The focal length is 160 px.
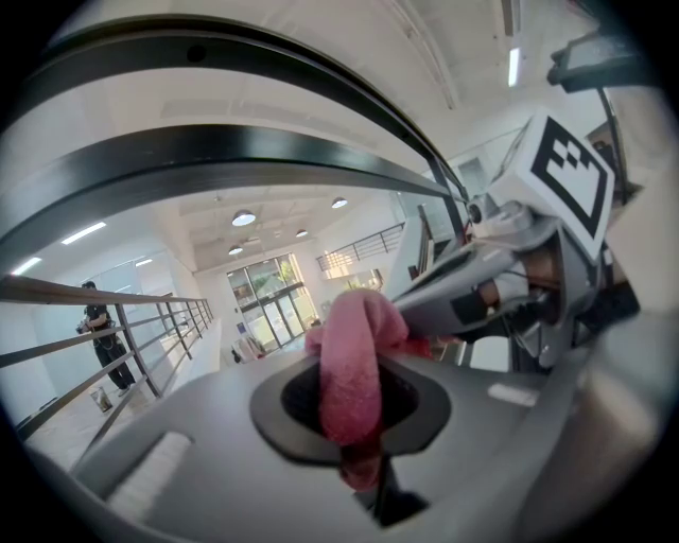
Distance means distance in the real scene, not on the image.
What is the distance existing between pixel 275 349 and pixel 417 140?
805.8cm

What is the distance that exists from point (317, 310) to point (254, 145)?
772.9 centimetres

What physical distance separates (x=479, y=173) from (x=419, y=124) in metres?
2.590

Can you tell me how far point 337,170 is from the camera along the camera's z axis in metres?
0.124

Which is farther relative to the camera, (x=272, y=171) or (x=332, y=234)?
(x=332, y=234)

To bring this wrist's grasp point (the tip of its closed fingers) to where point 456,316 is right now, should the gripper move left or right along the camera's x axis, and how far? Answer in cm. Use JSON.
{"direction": "right", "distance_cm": 6.3}

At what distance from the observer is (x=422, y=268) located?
11.143 ft

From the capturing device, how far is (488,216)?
9.4 centimetres

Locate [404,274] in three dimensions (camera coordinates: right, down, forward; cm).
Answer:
(124.8, 17.2, 305.3)

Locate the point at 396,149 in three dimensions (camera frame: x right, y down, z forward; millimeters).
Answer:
(1514, -3261, 3760)

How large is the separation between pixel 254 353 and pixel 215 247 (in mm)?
4536

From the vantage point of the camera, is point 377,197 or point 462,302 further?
point 377,197

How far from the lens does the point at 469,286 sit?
76mm

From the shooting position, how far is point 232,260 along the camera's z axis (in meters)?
5.805

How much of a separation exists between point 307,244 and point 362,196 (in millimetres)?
3424

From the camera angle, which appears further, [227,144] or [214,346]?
[214,346]

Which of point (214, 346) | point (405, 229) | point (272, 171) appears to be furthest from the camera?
point (405, 229)

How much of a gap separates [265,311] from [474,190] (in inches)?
357.38

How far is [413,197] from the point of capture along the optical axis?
491.5cm

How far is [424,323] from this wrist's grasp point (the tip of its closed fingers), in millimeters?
52

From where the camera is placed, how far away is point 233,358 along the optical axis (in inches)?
199.73

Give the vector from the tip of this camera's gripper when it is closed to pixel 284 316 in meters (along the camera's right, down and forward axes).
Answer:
(-2.676, 2.339, 6.933)

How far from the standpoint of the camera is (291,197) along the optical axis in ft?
16.083

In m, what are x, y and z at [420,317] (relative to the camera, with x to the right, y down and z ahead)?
(0.054, 0.036, 0.100)

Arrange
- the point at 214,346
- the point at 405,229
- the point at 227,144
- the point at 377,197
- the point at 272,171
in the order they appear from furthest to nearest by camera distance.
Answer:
the point at 377,197 → the point at 405,229 → the point at 214,346 → the point at 272,171 → the point at 227,144

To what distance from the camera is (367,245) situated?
5987 mm

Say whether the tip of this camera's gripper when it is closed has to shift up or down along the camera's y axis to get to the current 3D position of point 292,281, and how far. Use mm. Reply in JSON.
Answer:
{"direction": "down", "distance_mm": 703}
